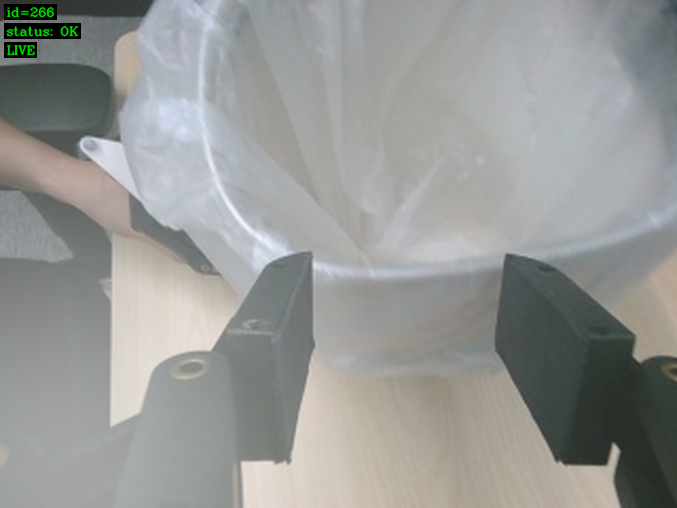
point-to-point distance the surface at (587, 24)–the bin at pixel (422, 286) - 17 centimetres.
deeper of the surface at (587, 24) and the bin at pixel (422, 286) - The surface at (587, 24).
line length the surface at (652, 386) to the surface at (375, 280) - 10 centimetres.
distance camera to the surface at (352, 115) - 29 centimetres.
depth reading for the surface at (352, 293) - 16 centimetres.
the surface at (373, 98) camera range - 30 centimetres.
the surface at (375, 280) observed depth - 15 centimetres.
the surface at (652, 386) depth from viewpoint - 6 centimetres.
